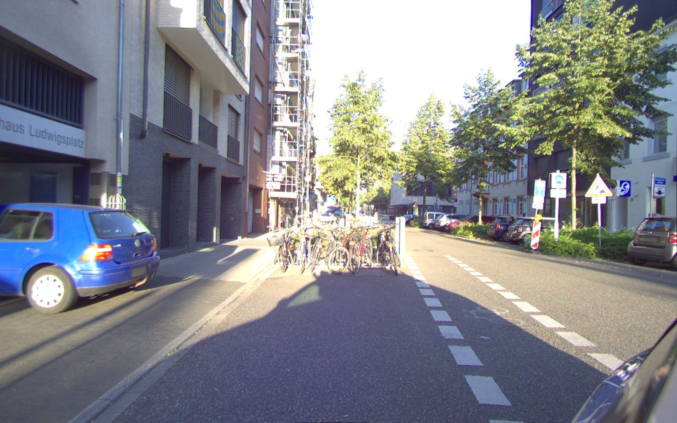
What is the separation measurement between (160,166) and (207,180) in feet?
13.4

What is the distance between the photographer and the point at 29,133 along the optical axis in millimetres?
5490

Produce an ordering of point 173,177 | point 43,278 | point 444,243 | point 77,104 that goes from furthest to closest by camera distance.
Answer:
point 444,243, point 173,177, point 77,104, point 43,278

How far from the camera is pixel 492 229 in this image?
20562 mm

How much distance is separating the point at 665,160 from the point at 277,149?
19923mm

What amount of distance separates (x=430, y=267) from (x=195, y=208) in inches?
295

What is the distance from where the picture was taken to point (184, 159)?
1096 centimetres

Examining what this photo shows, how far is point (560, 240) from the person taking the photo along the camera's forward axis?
13680 mm

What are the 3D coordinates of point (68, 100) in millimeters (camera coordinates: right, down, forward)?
(-4836, -1882, 6381)

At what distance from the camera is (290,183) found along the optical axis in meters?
24.9

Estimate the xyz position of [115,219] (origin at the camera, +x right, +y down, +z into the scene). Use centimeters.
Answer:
(-330, 17, 530)

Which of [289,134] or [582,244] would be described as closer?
[582,244]

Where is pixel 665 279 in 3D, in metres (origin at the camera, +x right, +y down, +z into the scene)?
(7.34, 1.54, 7.74)

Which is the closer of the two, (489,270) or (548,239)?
(489,270)

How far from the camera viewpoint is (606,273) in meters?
8.41

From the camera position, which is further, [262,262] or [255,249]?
[255,249]

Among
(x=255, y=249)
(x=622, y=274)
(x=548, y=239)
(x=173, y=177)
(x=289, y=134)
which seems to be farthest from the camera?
(x=289, y=134)

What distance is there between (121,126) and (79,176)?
1.29 m

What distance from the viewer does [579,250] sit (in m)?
12.9

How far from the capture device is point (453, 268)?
9052 mm

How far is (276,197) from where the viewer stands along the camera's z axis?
25.2 metres

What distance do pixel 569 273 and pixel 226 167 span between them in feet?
39.7

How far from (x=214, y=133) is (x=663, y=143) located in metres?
21.1
